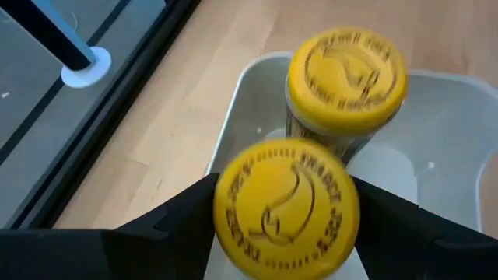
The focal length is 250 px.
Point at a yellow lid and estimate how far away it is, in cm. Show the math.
Location: (288, 207)
Edges: (214, 208), (358, 208)
Size in the image = 358 - 214 = 144 px
True size ≈ 4.6 cm
Depth = focal length · true size / size in the image = 250 · 4.6 / 144 = 8.0 cm
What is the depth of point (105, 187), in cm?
21.5
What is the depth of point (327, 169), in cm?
8.0
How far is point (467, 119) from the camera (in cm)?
13.9
